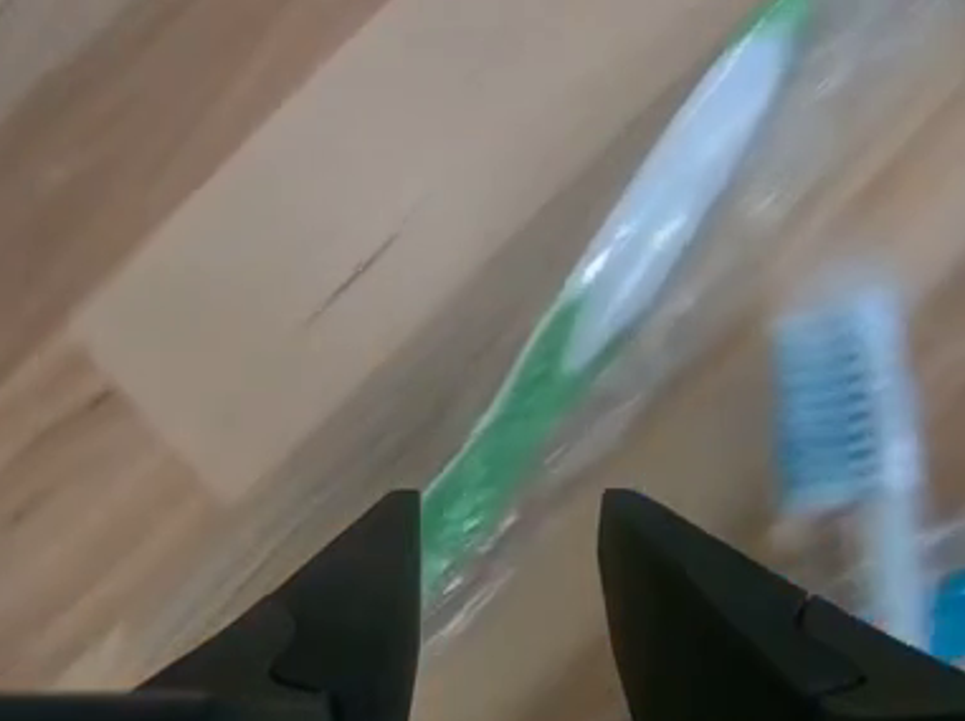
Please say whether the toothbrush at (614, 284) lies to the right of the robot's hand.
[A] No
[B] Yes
[B]
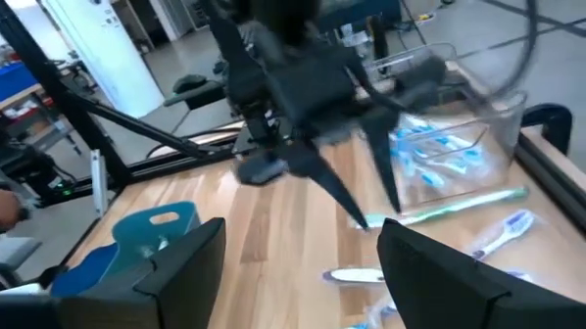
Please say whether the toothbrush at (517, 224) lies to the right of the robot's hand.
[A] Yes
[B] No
[A]
